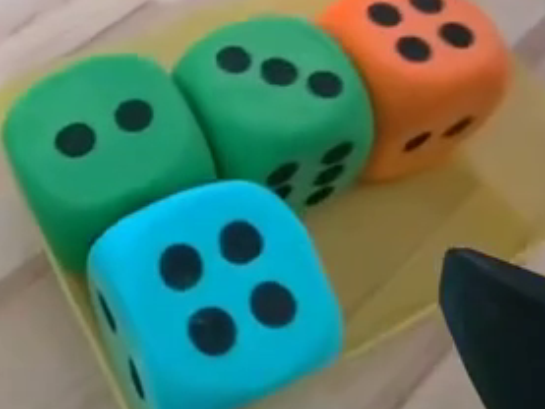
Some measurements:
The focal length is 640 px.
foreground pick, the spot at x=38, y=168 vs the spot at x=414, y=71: The spot at x=38, y=168.
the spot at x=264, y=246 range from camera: 0.245 m.
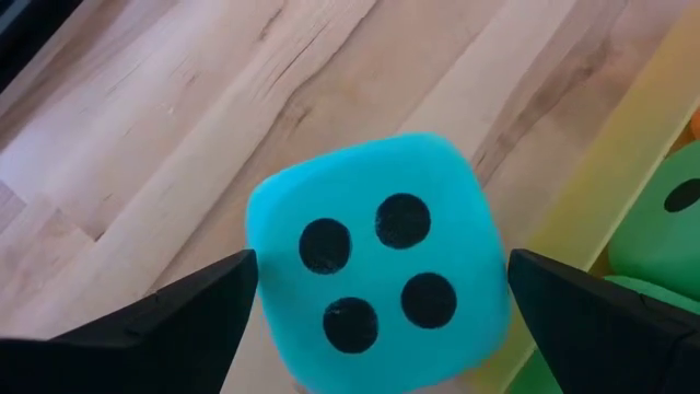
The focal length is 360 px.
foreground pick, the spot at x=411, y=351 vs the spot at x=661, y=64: The spot at x=411, y=351.
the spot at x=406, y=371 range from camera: 0.109 m.
